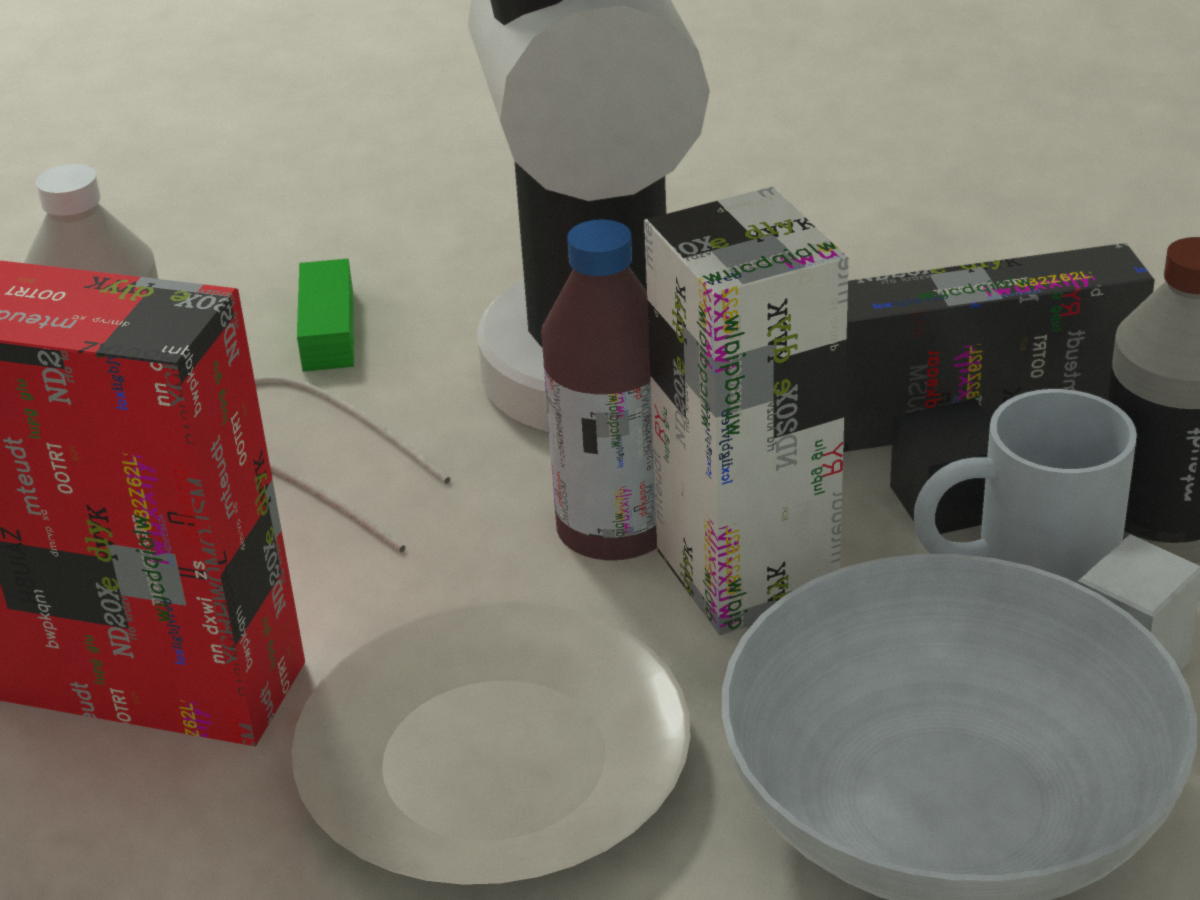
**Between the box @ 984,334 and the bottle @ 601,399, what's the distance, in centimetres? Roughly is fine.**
About 22cm

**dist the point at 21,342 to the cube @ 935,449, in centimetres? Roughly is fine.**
About 45cm

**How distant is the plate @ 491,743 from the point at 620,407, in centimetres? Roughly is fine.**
About 17cm

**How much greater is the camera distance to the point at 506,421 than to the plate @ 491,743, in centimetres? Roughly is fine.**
About 21cm

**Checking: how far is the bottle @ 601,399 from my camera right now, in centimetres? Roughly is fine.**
About 97cm

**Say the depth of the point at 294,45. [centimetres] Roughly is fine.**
About 154cm

